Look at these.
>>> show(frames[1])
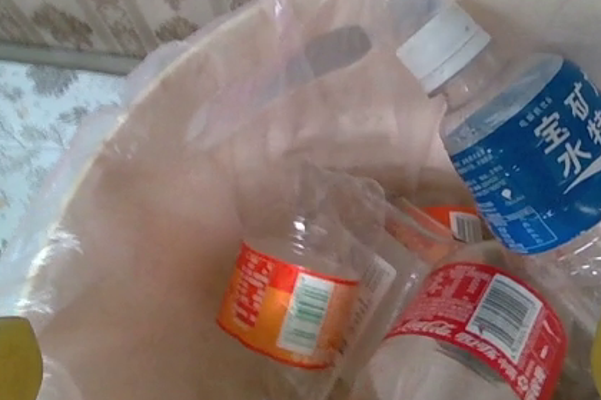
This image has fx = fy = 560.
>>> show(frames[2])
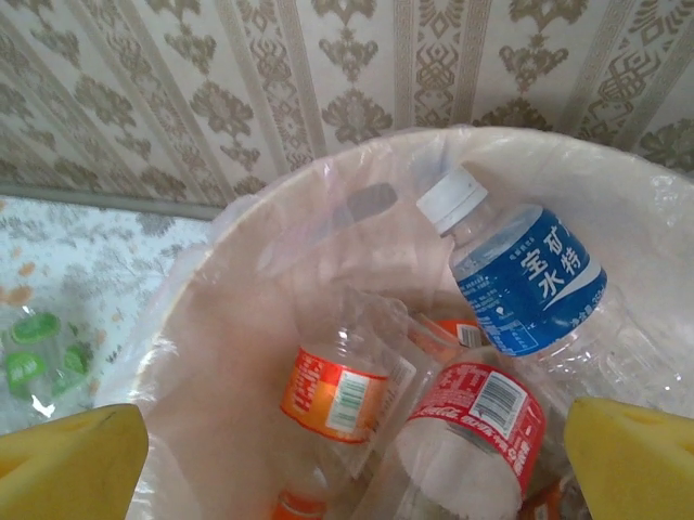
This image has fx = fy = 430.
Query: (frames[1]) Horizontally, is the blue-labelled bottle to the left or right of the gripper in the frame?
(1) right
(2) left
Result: 1
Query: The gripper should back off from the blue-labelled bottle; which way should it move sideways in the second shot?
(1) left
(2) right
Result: 1
